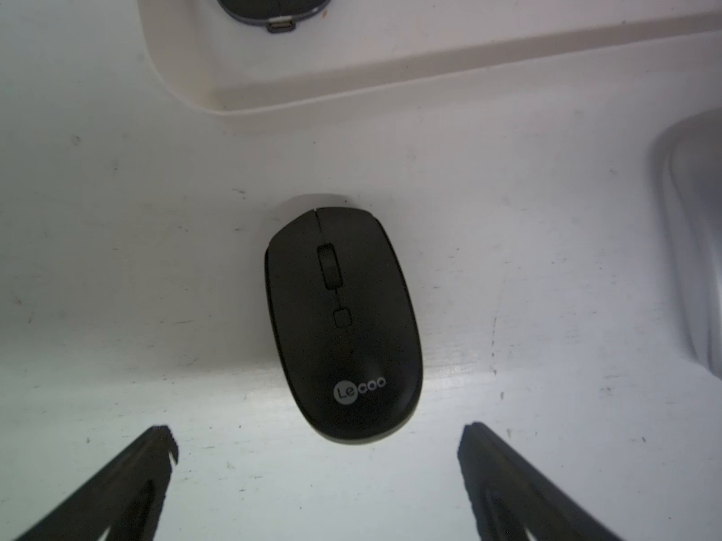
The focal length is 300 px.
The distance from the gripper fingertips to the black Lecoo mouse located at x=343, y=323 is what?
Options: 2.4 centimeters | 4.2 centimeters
4.2 centimeters
